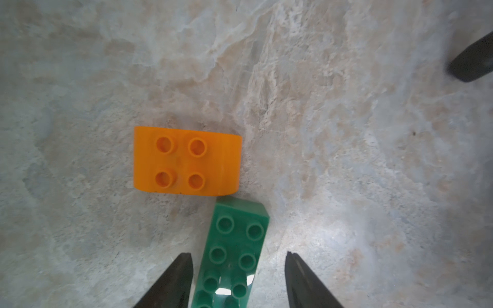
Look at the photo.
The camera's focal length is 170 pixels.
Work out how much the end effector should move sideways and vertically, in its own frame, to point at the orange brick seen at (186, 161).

Left: 0.027 metres / up: 0.048 metres.

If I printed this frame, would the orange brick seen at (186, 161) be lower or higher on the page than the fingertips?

Higher.

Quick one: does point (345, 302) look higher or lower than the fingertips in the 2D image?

Lower.

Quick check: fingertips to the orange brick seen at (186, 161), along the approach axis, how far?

0.016 metres.

